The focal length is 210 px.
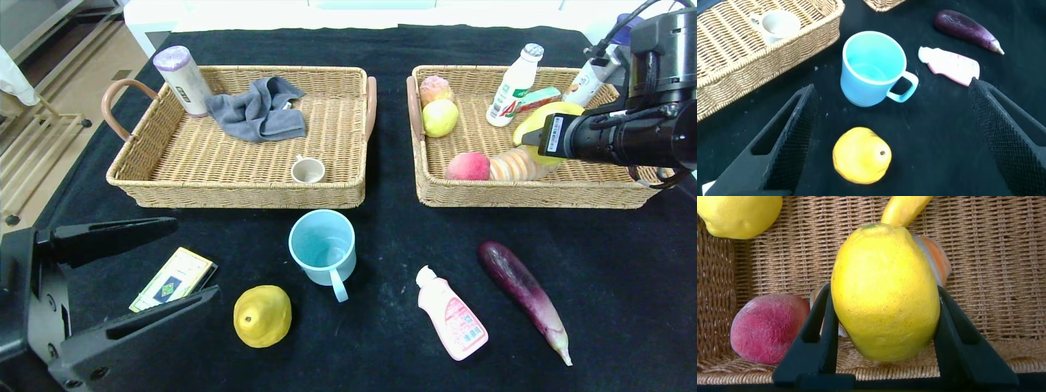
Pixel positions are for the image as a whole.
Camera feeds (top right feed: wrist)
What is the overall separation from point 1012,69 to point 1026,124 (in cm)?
43.0

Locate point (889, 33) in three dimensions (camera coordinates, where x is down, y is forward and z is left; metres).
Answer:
(-0.126, 0.400, -0.035)

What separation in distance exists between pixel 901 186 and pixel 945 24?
1.048 feet

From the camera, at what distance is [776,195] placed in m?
0.06

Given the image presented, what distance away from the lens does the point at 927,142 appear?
1.058 ft

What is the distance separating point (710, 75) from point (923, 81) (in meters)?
0.30

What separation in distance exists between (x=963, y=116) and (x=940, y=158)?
3.67 inches

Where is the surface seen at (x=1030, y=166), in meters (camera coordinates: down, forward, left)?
(0.026, 0.074, -0.059)

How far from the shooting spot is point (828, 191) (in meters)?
0.26

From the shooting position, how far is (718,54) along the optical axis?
0.30 metres

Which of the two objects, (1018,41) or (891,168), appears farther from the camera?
(1018,41)

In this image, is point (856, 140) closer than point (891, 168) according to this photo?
Yes

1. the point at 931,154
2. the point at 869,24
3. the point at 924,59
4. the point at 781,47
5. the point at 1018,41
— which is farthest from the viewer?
the point at 1018,41

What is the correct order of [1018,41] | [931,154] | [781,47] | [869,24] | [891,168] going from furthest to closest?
[1018,41] > [869,24] > [931,154] > [891,168] > [781,47]

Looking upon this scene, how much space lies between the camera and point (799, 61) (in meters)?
0.33

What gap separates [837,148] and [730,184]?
0.613 feet

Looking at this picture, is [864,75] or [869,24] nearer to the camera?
[864,75]

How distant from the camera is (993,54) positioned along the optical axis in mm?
441

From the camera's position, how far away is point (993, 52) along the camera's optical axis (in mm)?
443

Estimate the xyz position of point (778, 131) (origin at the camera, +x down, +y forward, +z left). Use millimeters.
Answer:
(15, 92, 41)

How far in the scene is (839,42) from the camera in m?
0.37

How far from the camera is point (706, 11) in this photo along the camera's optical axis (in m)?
0.32
